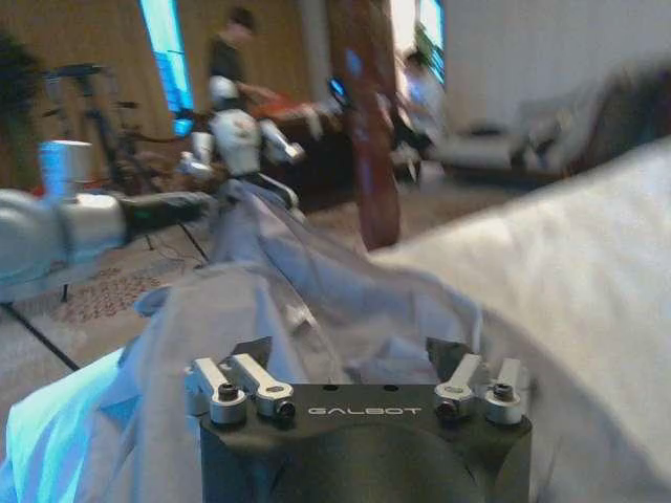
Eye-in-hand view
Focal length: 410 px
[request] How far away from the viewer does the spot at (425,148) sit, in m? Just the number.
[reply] 3.83
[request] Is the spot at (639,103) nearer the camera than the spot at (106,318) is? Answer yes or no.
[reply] no
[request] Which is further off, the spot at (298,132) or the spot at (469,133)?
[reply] spot at (469,133)
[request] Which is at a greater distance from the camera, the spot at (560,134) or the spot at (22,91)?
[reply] spot at (22,91)
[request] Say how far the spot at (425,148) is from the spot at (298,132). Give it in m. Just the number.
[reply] 1.28
